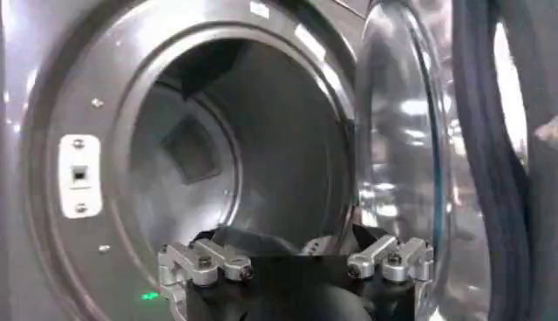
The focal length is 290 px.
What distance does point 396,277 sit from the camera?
132mm

